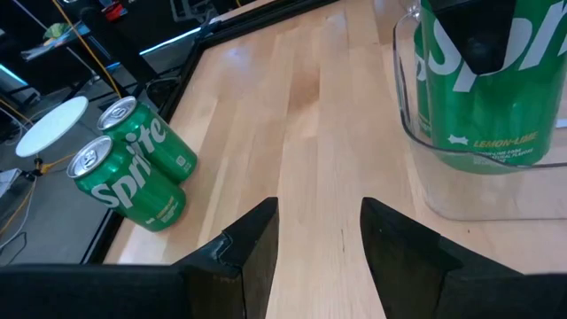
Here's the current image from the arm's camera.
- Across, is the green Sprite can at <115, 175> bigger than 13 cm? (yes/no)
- No.
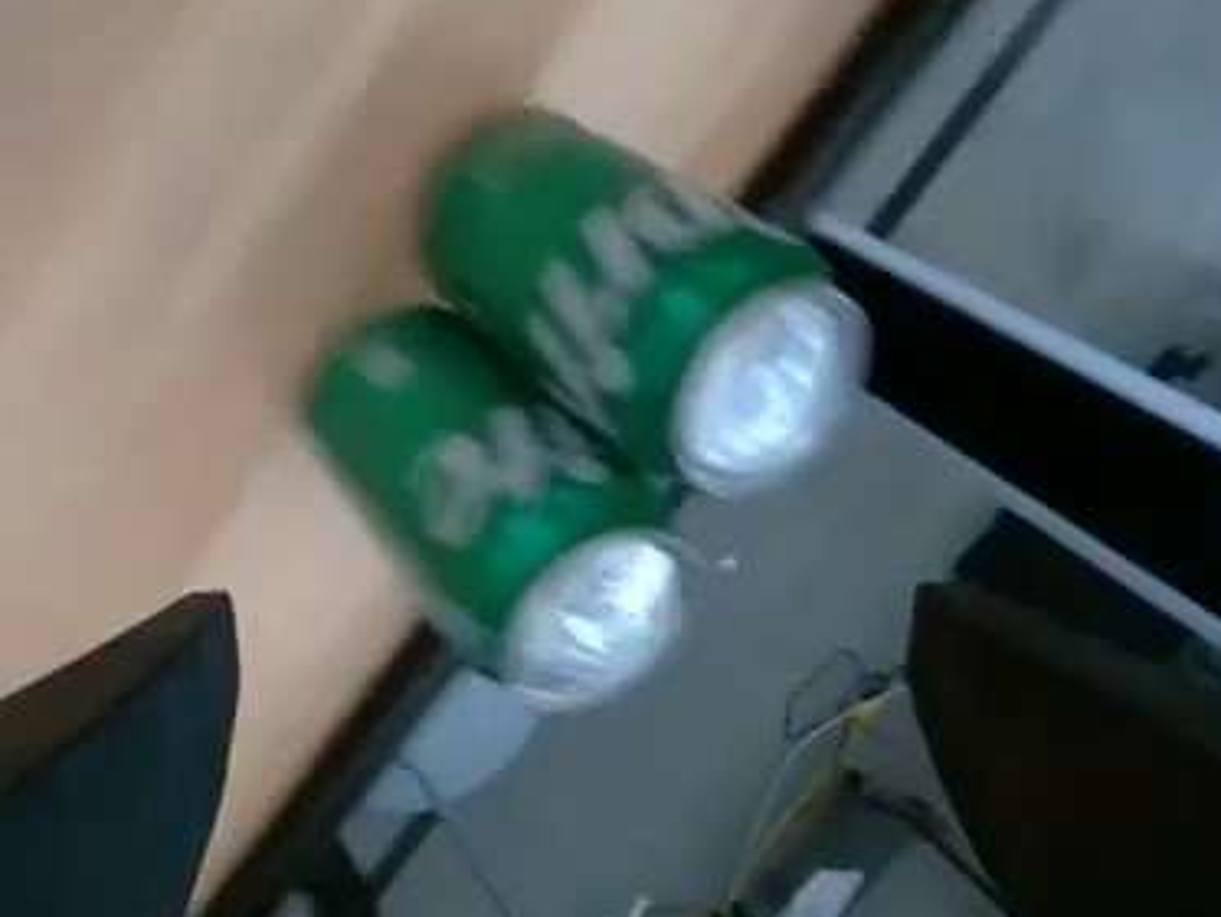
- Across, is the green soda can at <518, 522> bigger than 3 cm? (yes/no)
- Yes.
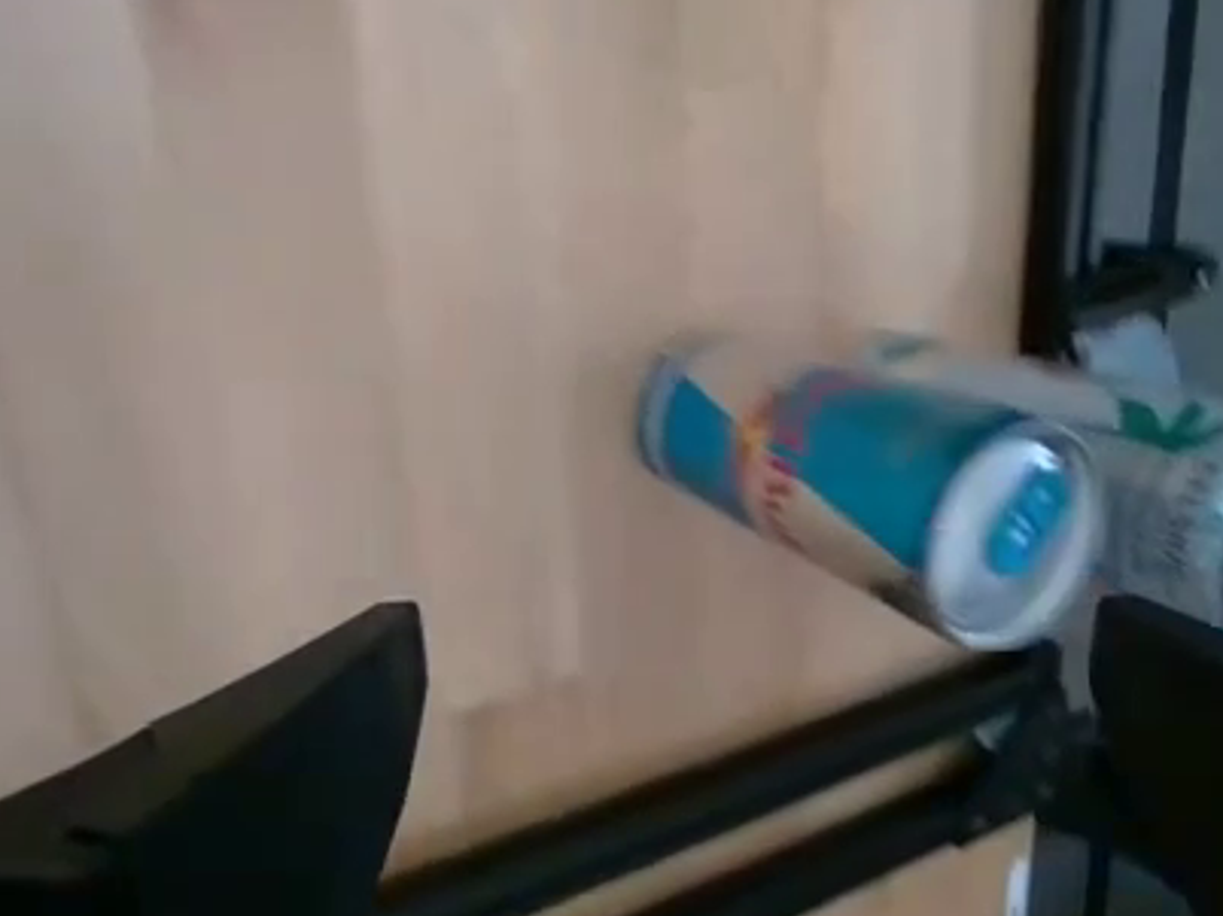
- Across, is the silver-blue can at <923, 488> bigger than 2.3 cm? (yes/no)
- Yes.
